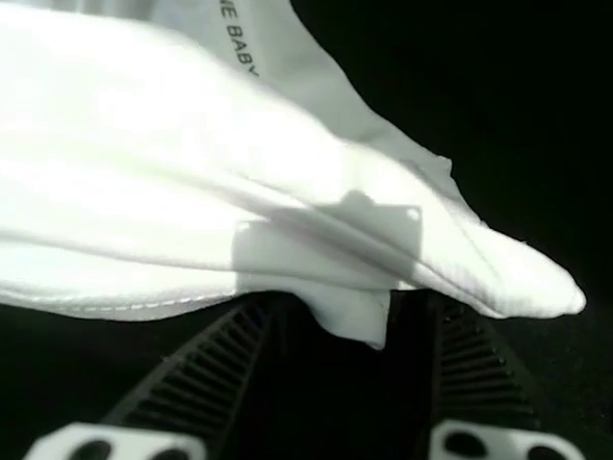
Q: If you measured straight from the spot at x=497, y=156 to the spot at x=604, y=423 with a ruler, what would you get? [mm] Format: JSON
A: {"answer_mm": 101}
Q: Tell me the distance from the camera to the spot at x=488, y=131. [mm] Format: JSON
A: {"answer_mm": 130}
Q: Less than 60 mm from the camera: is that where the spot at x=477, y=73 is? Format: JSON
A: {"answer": false}
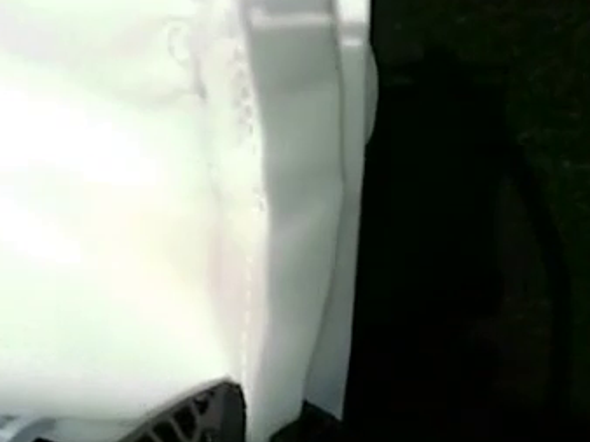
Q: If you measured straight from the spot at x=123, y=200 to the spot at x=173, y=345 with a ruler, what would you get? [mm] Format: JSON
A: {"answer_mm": 28}
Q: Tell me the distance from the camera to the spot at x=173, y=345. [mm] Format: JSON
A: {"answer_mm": 145}
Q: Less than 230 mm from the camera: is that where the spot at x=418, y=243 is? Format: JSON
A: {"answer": true}
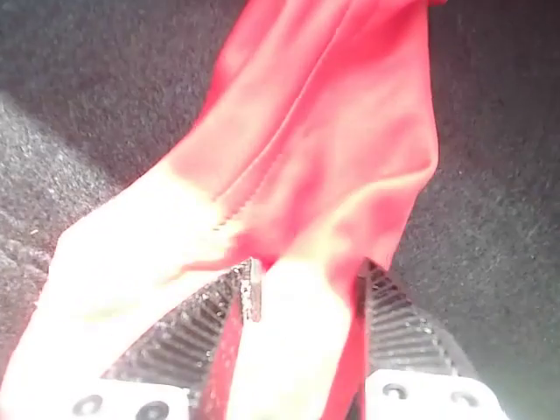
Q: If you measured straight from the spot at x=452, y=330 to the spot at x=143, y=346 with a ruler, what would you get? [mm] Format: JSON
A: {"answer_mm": 118}
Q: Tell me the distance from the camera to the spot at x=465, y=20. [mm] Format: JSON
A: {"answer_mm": 166}
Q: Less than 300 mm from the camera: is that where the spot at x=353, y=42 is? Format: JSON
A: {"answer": true}
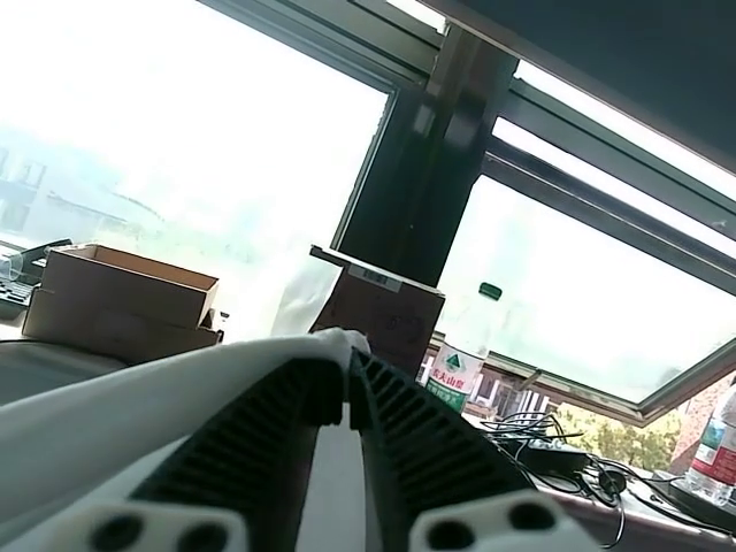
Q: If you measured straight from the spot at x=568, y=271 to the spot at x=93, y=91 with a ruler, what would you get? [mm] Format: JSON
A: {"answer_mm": 851}
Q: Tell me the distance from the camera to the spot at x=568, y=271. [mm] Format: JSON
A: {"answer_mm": 976}
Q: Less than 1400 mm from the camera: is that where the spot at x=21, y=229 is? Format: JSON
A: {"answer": true}
